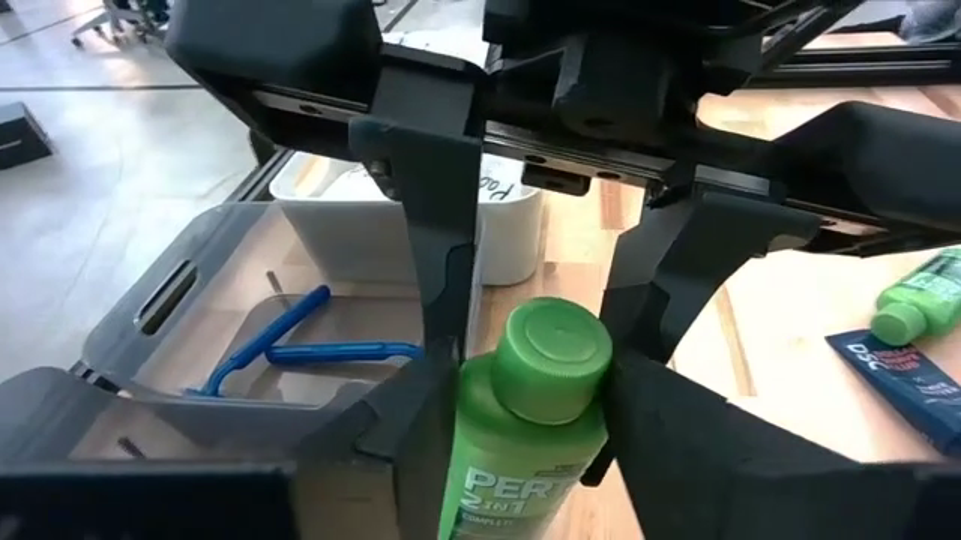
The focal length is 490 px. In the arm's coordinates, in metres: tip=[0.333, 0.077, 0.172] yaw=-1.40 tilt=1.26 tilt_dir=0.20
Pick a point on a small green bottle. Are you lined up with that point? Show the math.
Small green bottle: pixel (529, 435)
Going straight down, the gripper lands at: (529, 359)
Offset right in the image: about -0.002 m
Offset up in the image: about -0.016 m
Image right, in the arm's axes = (cos(yaw), sin(yaw)) = (cos(-1.40), sin(-1.40)) = (0.170, -0.985)
Image up, in the arm's axes = (-sin(yaw), cos(yaw)) = (0.985, 0.170)
Move = offset right * image right + offset up * image up = -0.002 * (0.170, -0.985) + (-0.016) * (0.985, 0.170) = (-0.016, -0.001) m
New position = tip + move = (0.333, 0.077) + (-0.016, -0.001) = (0.317, 0.076) m
Length of the move = sqrt((-0.016)^2 + (-0.001)^2) = 0.016 m
Lined up (within 0.02 m)? 0.016 < 0.02, so yes
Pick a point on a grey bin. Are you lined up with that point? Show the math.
Grey bin: pixel (152, 323)
Going straight down, the gripper lands at: (529, 359)
Offset right in the image: about -0.217 m
Offset up in the image: about 0.134 m
Image right, in the arm's axes = (cos(yaw), sin(yaw)) = (cos(-1.40), sin(-1.40)) = (0.170, -0.985)
Image up, in the arm's axes = (-sin(yaw), cos(yaw)) = (0.985, 0.170)
Move = offset right * image right + offset up * image up = -0.217 * (0.170, -0.985) + 0.134 * (0.985, 0.170) = (0.095, 0.237) m
New position = tip + move = (0.333, 0.077) + (0.095, 0.237) = (0.428, 0.314) m
Length of the move = sqrt(0.095^2 + 0.237^2) = 0.255 m
Lined up (within 0.02 m)? 0.255 >= 0.02, so no
